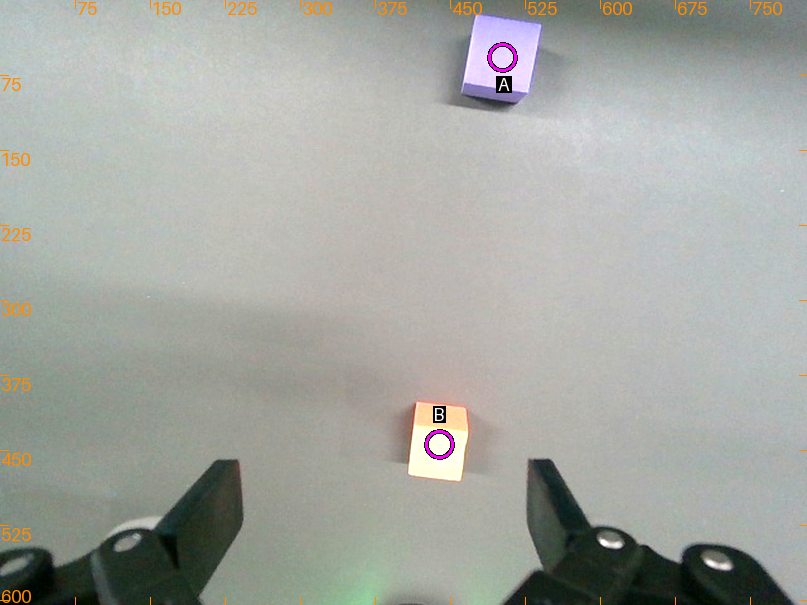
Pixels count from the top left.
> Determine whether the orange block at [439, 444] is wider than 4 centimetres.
yes
